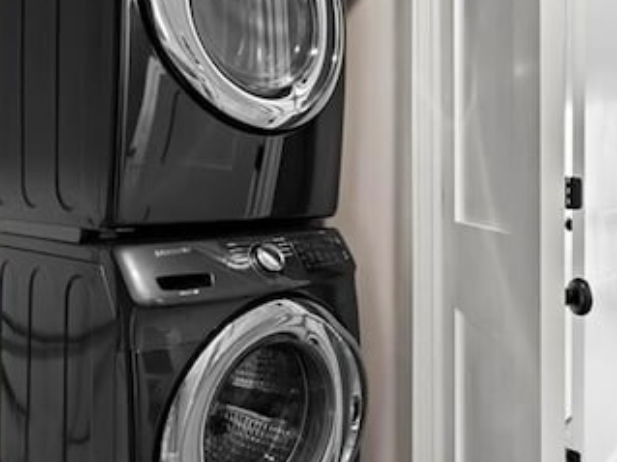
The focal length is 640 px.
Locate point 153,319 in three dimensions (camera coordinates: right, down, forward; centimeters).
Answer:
(-29, 17, 130)

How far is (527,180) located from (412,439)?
0.91 metres

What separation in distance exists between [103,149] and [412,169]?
28.4 inches

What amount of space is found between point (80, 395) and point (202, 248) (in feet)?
1.25

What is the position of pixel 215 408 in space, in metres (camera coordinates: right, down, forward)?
(-0.20, 0.39, 1.48)

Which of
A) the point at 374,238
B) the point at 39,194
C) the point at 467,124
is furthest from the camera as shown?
the point at 374,238

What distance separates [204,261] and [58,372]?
0.39 metres

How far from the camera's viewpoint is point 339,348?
159 centimetres

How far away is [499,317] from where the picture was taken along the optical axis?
113cm

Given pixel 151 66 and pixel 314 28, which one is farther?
pixel 314 28

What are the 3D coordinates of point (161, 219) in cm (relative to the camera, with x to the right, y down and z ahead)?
(-30, -3, 138)

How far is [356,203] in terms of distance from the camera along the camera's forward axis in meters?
1.93

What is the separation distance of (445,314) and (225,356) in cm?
51

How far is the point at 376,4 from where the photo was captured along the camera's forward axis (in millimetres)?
1834

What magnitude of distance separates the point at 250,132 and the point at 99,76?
0.33 metres

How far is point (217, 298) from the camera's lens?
1374 millimetres

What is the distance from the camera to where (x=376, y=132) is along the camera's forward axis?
1.87m

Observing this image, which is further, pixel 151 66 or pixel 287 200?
pixel 287 200

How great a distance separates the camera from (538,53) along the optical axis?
93cm

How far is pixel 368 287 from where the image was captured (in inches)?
75.5

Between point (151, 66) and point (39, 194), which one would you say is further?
point (39, 194)

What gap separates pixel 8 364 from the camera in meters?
1.67

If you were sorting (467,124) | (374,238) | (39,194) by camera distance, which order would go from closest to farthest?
1. (467,124)
2. (39,194)
3. (374,238)
